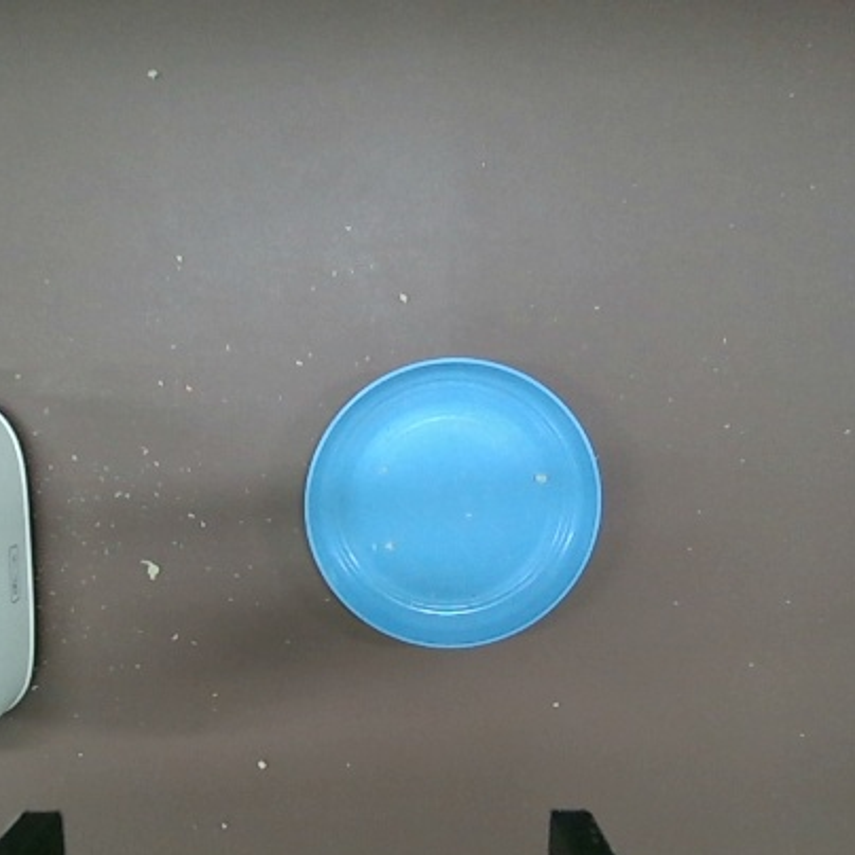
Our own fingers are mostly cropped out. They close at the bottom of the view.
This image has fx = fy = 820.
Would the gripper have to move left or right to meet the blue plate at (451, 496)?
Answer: right
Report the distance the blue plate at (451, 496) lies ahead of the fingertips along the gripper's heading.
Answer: 40.7 centimetres
